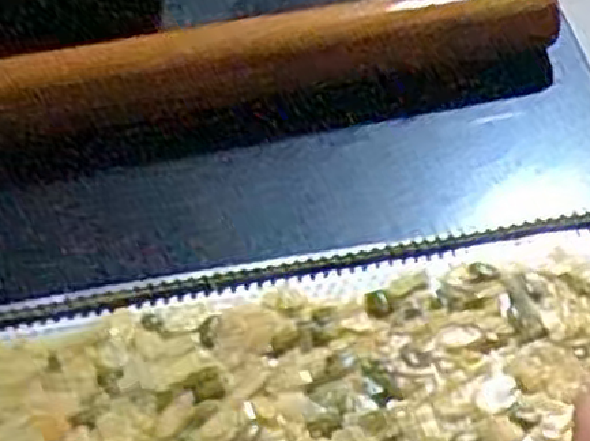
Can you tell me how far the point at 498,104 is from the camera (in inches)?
17.29

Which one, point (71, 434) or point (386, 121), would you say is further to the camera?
point (386, 121)

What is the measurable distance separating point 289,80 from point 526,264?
5.30 inches

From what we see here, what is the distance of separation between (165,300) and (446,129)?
0.505ft

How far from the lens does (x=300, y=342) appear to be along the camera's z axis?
1.142 feet

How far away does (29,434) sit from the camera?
1.095 feet

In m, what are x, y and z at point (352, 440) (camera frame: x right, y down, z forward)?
(0.018, 0.070, 0.319)

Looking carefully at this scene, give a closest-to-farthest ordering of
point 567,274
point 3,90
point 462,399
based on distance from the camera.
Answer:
point 462,399
point 567,274
point 3,90

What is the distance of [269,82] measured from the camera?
43.2cm

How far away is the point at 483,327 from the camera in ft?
1.137

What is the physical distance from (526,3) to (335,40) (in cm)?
8.9

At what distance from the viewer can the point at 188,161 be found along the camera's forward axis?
0.429 m

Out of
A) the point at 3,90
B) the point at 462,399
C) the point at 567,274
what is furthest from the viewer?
the point at 3,90

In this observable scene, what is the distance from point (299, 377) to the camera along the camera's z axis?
338 millimetres

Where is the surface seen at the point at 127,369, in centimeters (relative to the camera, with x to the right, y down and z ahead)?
(-5.7, 5.1, 34.7)

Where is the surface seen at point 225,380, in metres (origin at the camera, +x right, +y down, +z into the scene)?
(-0.023, 0.054, 0.339)

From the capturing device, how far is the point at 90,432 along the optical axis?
0.332 meters

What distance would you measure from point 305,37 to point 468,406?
183 millimetres

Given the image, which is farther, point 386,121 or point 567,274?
point 386,121

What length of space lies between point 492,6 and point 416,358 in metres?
0.181

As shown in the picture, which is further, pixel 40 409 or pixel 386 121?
pixel 386 121

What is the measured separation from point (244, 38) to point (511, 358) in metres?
0.183

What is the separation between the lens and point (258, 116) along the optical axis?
1.421ft
